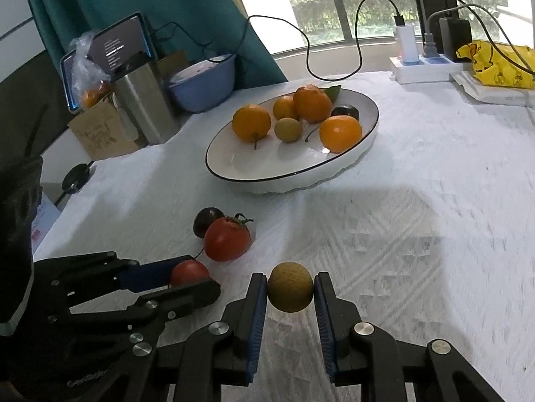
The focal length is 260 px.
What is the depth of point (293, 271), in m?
0.12
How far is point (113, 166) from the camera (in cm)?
42.8
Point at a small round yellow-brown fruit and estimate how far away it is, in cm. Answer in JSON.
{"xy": [290, 287], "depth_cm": 11.5}
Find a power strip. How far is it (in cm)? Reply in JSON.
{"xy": [422, 65], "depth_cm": 28.3}
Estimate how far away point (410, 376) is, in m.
0.06
